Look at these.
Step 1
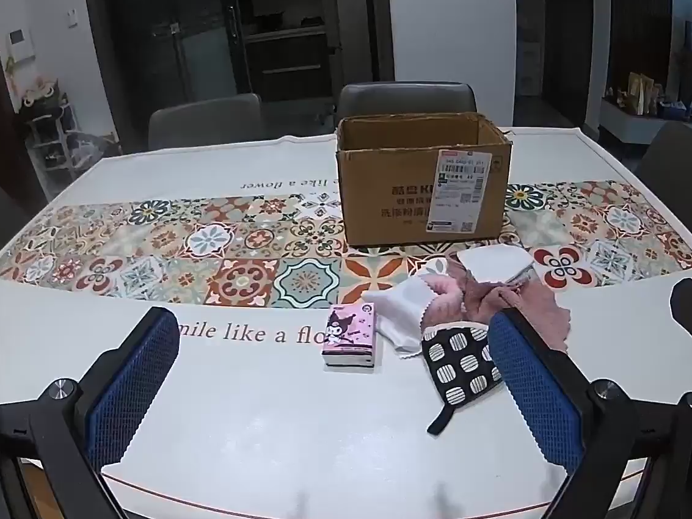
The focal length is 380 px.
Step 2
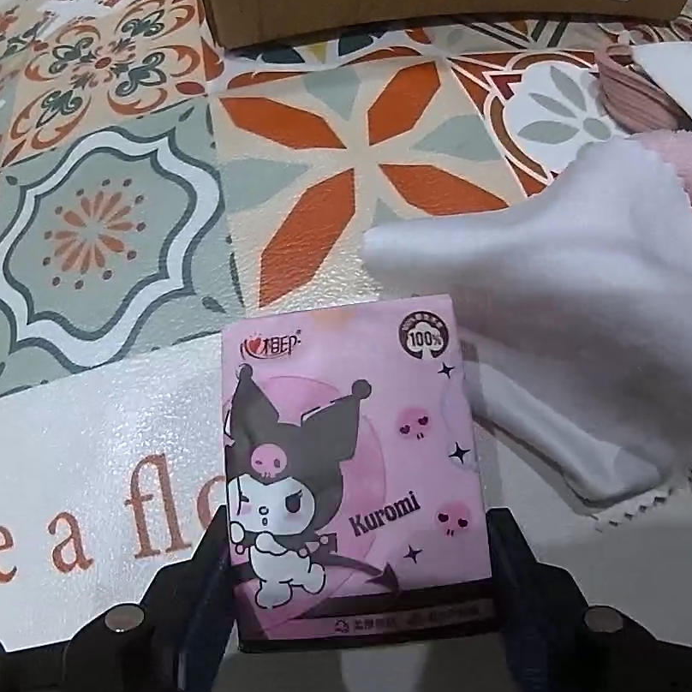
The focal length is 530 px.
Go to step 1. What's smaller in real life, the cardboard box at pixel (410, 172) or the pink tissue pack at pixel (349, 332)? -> pink tissue pack
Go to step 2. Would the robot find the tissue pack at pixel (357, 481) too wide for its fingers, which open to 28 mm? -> Yes
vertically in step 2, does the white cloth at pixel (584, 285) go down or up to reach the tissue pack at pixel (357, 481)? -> down
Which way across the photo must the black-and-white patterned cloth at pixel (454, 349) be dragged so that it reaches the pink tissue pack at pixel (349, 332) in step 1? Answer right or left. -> left
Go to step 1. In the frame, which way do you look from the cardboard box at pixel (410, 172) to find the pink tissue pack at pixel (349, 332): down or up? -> down
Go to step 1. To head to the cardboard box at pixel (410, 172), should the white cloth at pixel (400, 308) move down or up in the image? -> up
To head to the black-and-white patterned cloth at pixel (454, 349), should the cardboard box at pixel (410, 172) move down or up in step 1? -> down
